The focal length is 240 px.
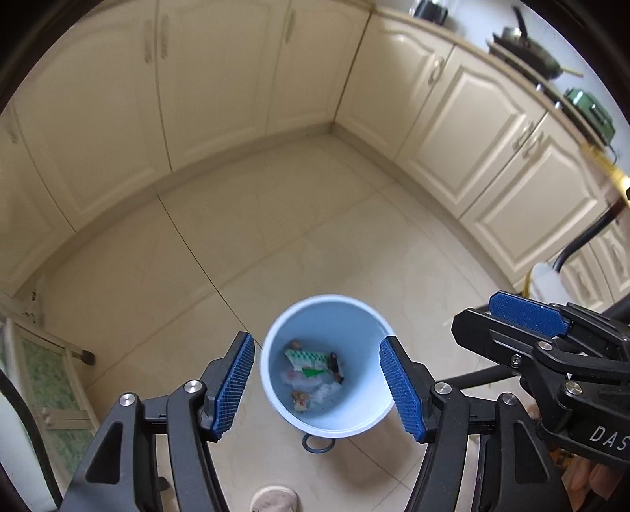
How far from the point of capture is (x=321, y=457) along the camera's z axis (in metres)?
0.584

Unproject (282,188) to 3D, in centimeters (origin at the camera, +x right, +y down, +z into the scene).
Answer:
(-14.5, -36.7, 100.1)

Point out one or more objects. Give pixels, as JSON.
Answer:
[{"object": "dark ring", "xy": [317, 441]}, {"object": "light blue bin", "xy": [366, 347]}]

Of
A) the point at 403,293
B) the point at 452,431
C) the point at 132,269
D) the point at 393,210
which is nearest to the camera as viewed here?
the point at 452,431

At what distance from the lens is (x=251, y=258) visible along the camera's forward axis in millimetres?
830

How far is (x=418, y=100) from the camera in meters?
0.809

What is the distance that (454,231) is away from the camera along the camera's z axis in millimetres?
1108

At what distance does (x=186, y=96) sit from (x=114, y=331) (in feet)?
2.511

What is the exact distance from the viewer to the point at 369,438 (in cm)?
63.3

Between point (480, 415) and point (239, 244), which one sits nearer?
point (480, 415)

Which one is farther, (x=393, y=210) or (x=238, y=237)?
(x=393, y=210)

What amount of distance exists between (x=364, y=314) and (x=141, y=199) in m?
0.881

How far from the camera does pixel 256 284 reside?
79.2 centimetres

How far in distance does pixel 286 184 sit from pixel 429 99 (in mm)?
721

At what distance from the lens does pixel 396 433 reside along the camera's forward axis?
655mm

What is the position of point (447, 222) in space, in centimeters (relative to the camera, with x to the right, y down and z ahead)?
(64.0, -26.7, 110.9)

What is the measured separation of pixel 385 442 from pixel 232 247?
0.813 meters

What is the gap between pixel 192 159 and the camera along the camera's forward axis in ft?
2.615
